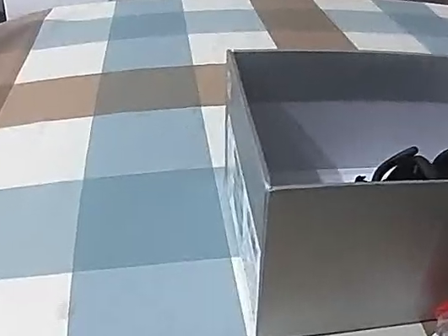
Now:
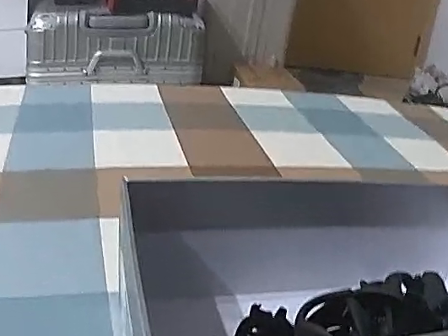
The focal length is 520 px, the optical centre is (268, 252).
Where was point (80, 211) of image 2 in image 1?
[181, 101]
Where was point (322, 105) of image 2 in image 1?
[411, 10]
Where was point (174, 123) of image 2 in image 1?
[267, 26]
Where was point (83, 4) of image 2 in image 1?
out of view
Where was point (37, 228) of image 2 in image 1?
[140, 117]
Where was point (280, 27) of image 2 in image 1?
out of view
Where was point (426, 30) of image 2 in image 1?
out of view
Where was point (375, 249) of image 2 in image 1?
out of view
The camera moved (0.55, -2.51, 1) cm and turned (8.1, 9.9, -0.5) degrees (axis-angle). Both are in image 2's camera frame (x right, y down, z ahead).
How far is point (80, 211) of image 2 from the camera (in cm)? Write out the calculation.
Match in image 1: (181, 101)
Lens distortion: too large to triangulate
Depth by eye ≈ 28.5 cm
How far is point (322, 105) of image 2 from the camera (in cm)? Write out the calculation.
Match in image 1: (411, 10)
Lens distortion: too large to triangulate
Depth by eye ≈ 51.1 cm
